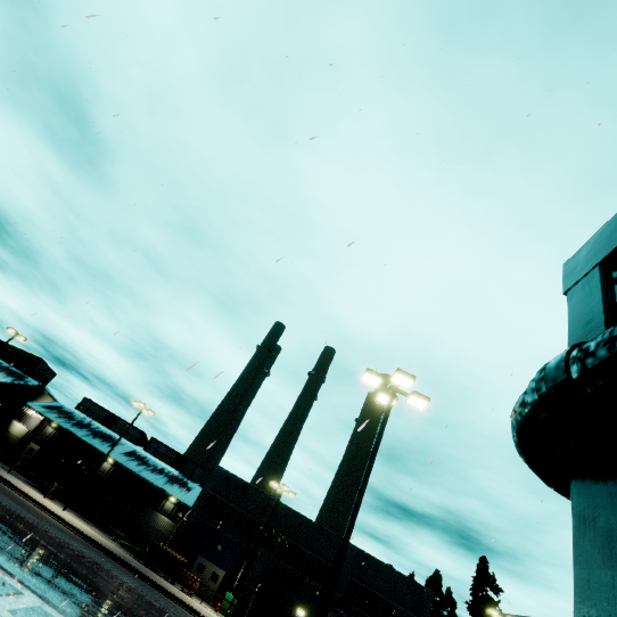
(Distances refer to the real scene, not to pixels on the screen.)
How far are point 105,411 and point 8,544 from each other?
1706 inches

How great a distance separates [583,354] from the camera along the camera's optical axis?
4894 mm

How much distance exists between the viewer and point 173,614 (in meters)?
20.9

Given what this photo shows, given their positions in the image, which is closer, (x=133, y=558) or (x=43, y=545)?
(x=43, y=545)

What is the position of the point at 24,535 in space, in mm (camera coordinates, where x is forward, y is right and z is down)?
(16387, -12689, 10005)

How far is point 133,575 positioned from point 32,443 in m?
32.0

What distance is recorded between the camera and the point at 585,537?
516cm

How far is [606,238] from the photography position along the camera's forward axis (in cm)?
752

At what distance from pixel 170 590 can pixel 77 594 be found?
1577 cm

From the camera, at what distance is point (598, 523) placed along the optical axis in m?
5.07

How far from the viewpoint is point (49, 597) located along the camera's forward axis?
1134 centimetres

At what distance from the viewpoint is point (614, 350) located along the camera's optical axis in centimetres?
442

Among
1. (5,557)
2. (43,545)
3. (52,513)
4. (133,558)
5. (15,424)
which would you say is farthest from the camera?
(15,424)

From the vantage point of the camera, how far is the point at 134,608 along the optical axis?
1665 centimetres

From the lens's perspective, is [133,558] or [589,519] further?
[133,558]

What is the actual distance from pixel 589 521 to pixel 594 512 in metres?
0.15

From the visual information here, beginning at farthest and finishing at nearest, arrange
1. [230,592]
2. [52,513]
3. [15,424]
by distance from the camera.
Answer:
[15,424]
[230,592]
[52,513]

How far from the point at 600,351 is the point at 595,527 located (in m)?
2.36

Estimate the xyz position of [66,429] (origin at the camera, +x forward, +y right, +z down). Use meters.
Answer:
(41.96, -28.10, 13.79)

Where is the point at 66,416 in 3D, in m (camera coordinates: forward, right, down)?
(45.93, -30.83, 13.41)

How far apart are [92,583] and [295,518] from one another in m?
26.9

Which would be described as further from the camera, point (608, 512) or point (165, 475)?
point (165, 475)

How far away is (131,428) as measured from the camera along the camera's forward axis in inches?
2043
